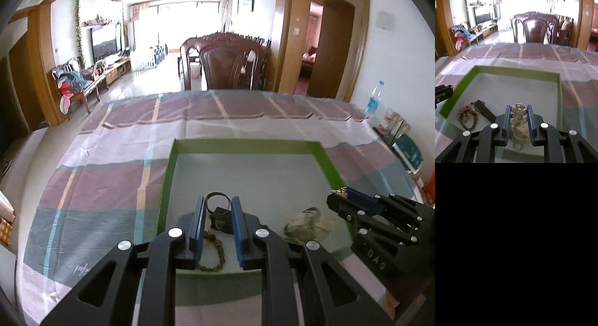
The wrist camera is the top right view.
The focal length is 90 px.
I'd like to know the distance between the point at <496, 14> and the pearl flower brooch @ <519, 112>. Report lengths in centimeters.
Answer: 594.6
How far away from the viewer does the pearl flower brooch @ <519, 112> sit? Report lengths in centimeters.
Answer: 11.6
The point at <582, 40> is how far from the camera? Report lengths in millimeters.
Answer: 1529
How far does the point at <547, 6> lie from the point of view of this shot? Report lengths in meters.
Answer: 3.674
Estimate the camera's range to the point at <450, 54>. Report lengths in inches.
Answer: 102.6
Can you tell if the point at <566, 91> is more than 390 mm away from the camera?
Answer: no
